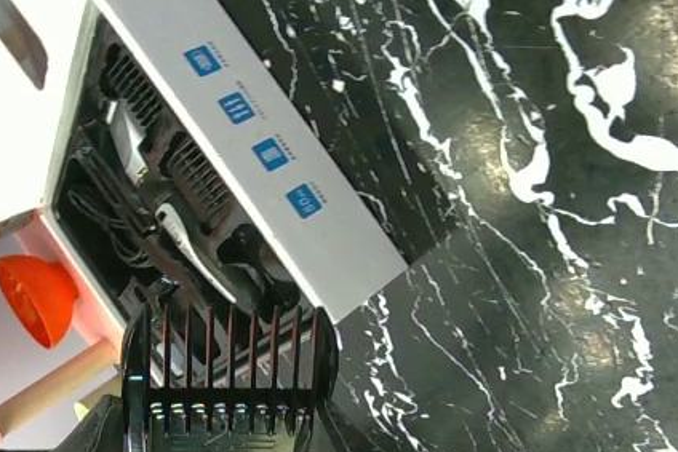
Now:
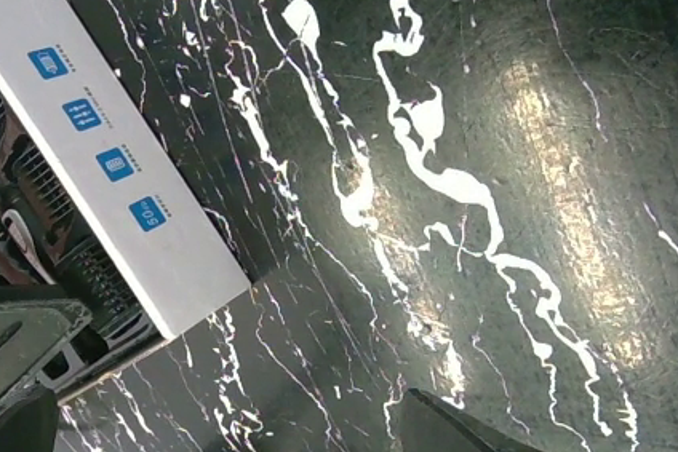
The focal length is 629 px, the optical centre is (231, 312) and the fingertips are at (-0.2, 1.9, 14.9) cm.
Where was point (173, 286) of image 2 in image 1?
[328, 271]
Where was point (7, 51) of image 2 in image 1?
[164, 53]
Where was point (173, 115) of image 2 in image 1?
[325, 101]
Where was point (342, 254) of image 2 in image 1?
[511, 231]
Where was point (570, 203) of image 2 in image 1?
out of view
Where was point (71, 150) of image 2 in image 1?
[228, 143]
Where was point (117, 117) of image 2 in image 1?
[269, 107]
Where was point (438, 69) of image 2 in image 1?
[631, 30]
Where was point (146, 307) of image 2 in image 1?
[306, 293]
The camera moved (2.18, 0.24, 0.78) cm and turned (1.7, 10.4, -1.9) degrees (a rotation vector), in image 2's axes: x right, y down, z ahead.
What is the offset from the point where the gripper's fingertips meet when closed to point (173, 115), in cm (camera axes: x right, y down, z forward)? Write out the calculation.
Same point in image 1: (325, 101)
Lens distortion: small
Without the rotation = (325, 101) rotated by (-1.7, -10.4, 1.9) degrees = (216, 125)
Shift in x = 216 - 173 = 43 px
Pixels from centre = 216 - 231 = -15 px
Depth = (focal length * move right - pixels from centre * move ahead) / shift = (629 * 2.18 - (-15) * 0.78) / 43 = (1371.22 - (-11.7)) / 43 = 1382.92 / 43 = 32.2 cm
Right of the camera = (x - centre x) * depth / focal length = (173 - 231) * 32.2 / 629 = -3.0 cm
Down from the camera = (y - centre y) * depth / focal length = (115 - 312) * 32.2 / 629 = -10.1 cm
Offset = (right, down, depth) - fingertips = (-3.0, -10.1, 32.2) - (-0.2, 1.9, 14.9) = (-2.8, -12.0, 17.3) cm
Between the fingers? no
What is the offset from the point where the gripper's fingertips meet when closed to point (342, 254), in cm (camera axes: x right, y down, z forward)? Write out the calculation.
Same point in image 1: (511, 231)
Lens distortion: small
Without the rotation = (511, 231) rotated by (-1.7, -10.4, 1.9) degrees = (385, 261)
Shift in x = 385 - 342 = 43 px
Pixels from centre = 385 - 231 = 154 px
Depth = (focal length * move right - pixels from centre * move ahead) / shift = (629 * 2.18 - 154 * 0.78) / 43 = (1371.22 - 120.12) / 43 = 1251.1 / 43 = 29.1 cm
Right of the camera = (x - centre x) * depth / focal length = (342 - 231) * 29.1 / 629 = 5.1 cm
Down from the camera = (y - centre y) * depth / focal length = (254 - 312) * 29.1 / 629 = -2.7 cm
Offset = (right, down, depth) - fingertips = (5.1, -2.7, 29.1) - (-0.2, 1.9, 14.9) = (5.3, -4.6, 14.2) cm
Between the fingers? no
